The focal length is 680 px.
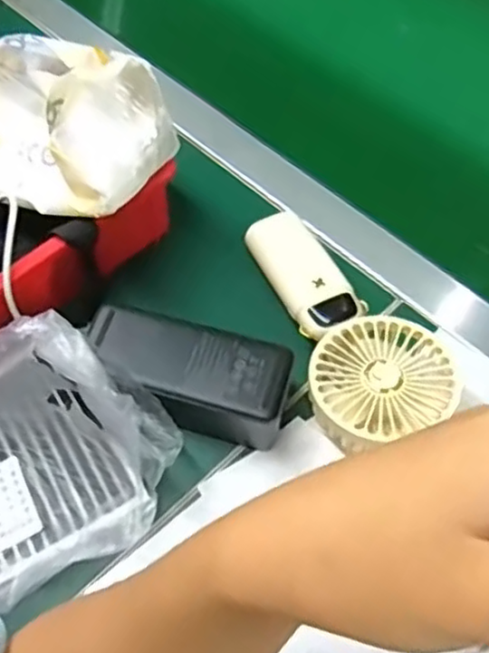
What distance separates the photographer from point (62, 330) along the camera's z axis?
0.373 meters

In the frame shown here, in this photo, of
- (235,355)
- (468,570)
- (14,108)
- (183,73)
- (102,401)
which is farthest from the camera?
(183,73)

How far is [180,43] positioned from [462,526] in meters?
1.687

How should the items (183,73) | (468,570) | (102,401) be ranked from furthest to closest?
(183,73), (102,401), (468,570)

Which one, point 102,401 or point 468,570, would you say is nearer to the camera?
point 468,570

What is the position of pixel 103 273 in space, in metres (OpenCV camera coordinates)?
(-0.101, -0.038, 0.480)

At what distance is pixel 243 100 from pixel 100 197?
1.516 meters

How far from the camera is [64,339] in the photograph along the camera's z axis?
1.214ft

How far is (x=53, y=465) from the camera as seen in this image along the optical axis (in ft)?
1.328

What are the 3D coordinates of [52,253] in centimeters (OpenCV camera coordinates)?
(-12.2, -4.6, 42.4)

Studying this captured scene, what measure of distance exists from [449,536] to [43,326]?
0.276m

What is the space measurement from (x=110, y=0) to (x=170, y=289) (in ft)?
3.990

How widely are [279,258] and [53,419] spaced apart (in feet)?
0.621

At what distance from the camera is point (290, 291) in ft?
1.526

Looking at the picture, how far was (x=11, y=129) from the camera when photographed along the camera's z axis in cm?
46.3

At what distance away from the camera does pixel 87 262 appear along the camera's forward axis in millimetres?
464

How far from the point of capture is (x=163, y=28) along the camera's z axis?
1.615 metres

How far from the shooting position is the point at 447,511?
16.5 centimetres

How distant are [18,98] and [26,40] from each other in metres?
0.039

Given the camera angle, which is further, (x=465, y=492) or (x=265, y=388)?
(x=265, y=388)

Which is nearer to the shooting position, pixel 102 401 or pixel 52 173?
pixel 102 401

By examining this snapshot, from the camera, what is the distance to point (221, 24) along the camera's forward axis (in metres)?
1.649

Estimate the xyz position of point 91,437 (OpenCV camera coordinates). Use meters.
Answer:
(-0.092, 0.067, 0.404)
